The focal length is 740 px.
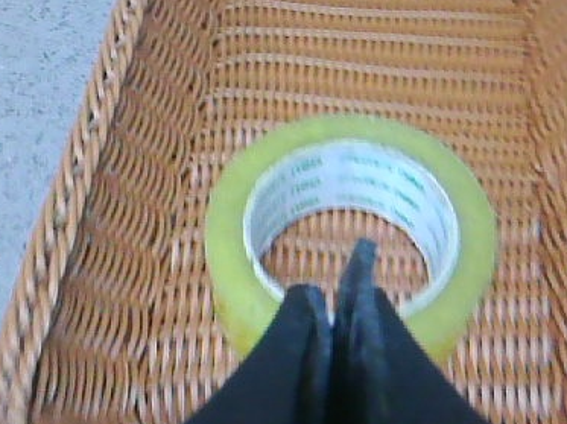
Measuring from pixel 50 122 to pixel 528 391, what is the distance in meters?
0.263

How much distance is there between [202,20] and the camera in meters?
0.400

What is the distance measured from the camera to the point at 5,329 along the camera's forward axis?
0.255 metres

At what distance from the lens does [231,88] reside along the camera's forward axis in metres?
0.389

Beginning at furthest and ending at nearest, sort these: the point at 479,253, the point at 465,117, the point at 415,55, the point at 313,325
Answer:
the point at 415,55 > the point at 465,117 > the point at 479,253 > the point at 313,325

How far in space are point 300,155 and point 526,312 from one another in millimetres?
119

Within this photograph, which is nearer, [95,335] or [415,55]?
[95,335]

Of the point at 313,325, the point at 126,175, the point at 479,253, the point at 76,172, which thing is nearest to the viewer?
the point at 313,325

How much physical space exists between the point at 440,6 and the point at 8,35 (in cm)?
24.2

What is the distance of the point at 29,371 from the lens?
9.71 inches

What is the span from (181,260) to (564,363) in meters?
0.167

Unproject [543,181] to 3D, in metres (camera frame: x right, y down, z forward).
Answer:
(0.124, -0.014, 0.348)

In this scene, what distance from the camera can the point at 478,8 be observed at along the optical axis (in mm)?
417

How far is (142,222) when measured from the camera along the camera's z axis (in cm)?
32.5

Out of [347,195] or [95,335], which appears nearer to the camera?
[95,335]

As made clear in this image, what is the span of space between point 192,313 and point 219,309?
47 millimetres

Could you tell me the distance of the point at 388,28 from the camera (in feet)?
1.355

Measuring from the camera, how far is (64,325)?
0.270 m

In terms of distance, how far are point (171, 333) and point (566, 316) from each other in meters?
0.164

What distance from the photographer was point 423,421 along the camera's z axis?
7.3 centimetres

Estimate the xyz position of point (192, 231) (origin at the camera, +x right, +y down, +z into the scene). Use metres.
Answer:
(-0.041, 0.009, 0.341)

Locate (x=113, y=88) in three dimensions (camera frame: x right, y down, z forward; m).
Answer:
(-0.071, -0.052, 0.317)

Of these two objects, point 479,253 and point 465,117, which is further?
point 465,117
